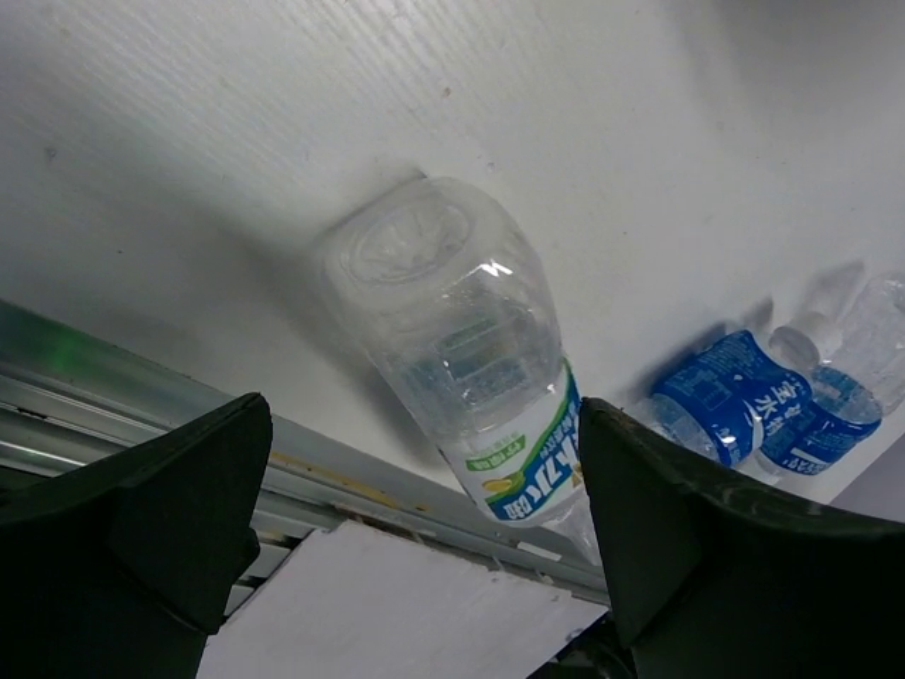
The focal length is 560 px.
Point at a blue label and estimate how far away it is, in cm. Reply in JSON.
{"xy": [740, 395], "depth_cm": 31.6}
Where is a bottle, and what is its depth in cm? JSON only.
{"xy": [488, 314], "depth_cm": 18.3}
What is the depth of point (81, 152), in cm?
15.0
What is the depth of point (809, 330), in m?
0.337
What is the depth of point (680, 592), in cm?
8.5
